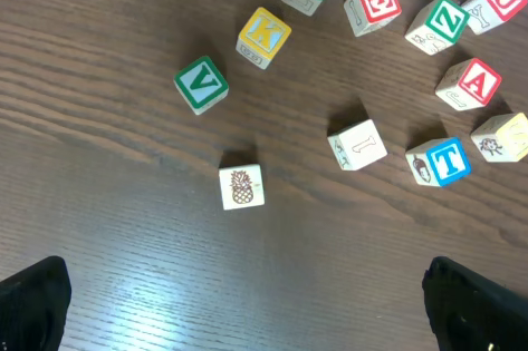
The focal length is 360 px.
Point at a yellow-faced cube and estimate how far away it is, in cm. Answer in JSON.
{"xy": [265, 33], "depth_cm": 26.9}
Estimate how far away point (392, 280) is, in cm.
30.5
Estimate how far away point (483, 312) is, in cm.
7.0
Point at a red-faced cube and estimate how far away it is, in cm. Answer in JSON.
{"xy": [373, 9], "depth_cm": 27.9}
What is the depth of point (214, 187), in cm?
29.2
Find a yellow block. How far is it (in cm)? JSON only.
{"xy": [517, 135], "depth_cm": 28.8}
